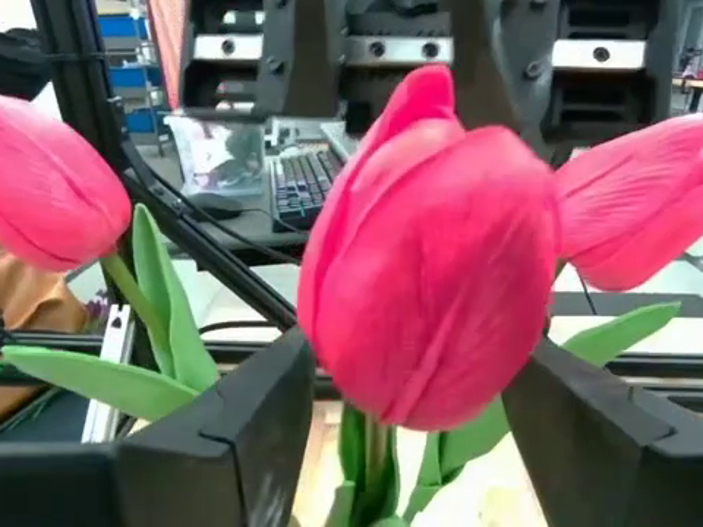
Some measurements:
Operator: What's the distance from my viewpoint to the spot at (245,403)?
Robot: Around 68 mm.
Operator: Please tell me the depth of the spot at (298,357) as seen from the camera.
Robot: Around 88 mm.
Operator: Is the spot at (213,180) at a shallower depth than the spot at (598,395)?
Robot: No.
Operator: Which sits further from the lens, the spot at (175,395) or the spot at (407,69)?
Robot: The spot at (407,69).
Operator: What distance is the spot at (609,129) from the camera at?
Robot: Around 174 mm.
